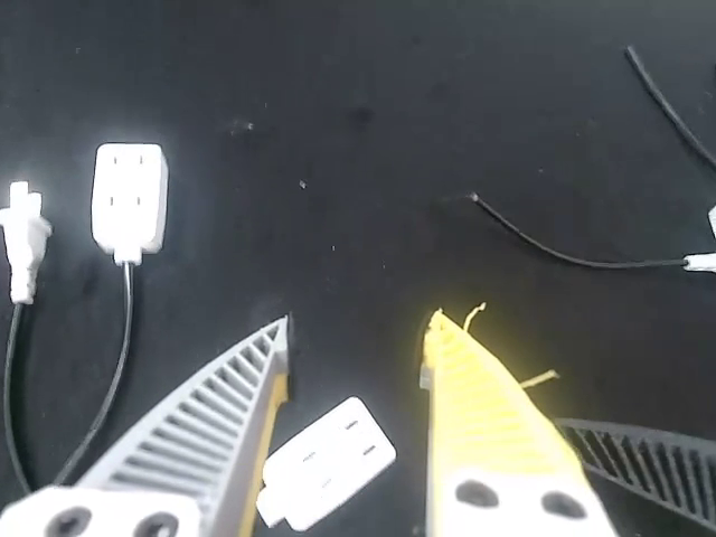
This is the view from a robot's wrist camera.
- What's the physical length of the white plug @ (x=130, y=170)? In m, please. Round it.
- Approximately 0.06m.
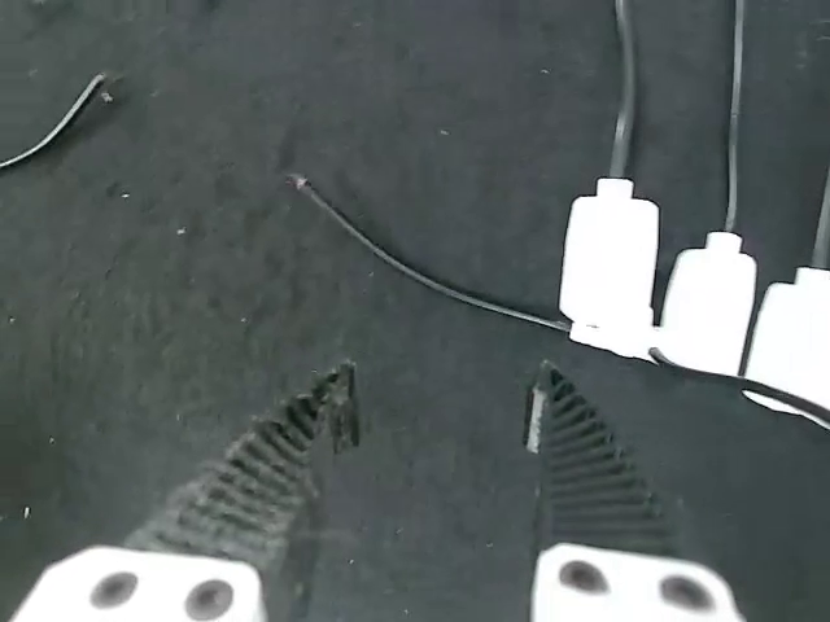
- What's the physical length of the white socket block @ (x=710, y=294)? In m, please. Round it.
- Approximately 0.06m.
